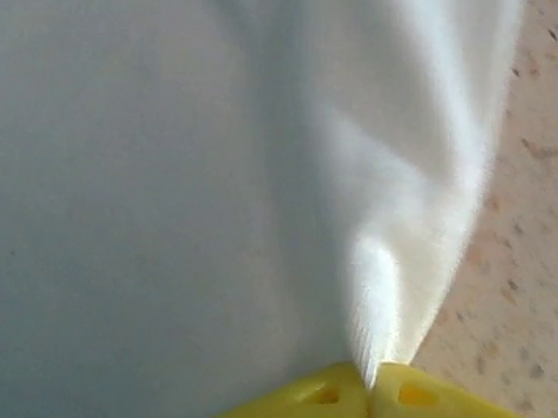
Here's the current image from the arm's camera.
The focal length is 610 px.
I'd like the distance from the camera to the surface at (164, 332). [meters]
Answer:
0.103 m
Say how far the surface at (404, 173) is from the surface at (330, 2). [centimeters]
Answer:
3.9 cm
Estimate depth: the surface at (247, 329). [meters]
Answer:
0.102 m
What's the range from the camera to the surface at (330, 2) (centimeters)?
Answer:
12.2 cm
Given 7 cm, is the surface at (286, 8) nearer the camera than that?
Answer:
No
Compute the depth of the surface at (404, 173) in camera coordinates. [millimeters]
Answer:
110 mm
